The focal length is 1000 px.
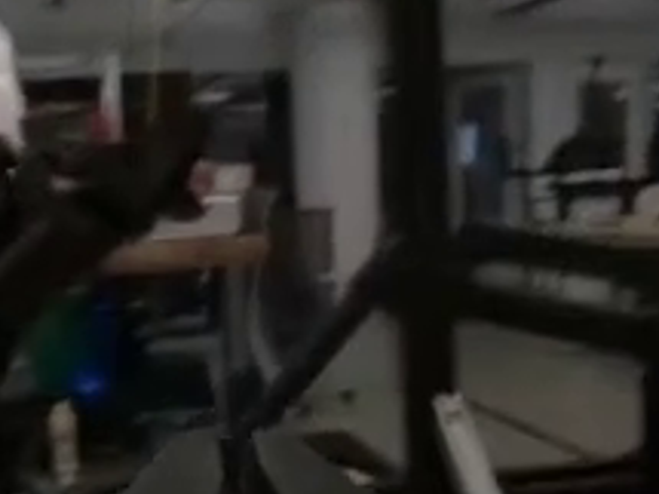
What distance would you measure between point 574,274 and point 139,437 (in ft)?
7.699

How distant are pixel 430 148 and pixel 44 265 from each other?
326 millimetres

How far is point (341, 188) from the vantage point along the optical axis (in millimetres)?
5388

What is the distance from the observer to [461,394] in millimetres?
869

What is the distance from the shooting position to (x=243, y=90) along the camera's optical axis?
5.285m

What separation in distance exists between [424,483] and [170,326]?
2.405 m

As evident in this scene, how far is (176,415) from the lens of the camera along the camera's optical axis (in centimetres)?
313.3

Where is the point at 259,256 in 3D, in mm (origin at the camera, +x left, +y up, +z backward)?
(205, -27, -2779)

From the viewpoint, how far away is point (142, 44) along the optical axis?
17.063ft

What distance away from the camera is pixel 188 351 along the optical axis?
3.163m

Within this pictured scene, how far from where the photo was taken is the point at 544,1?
5.536 m

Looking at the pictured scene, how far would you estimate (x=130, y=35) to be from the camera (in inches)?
204.09

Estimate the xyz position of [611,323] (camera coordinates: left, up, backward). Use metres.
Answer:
(-0.252, -0.072, -0.962)

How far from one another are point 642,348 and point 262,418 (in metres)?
0.362

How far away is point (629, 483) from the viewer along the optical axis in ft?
2.974

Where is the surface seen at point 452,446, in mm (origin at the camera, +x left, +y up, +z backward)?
(-96, -162, -821)

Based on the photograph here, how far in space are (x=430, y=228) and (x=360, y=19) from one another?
15.662ft
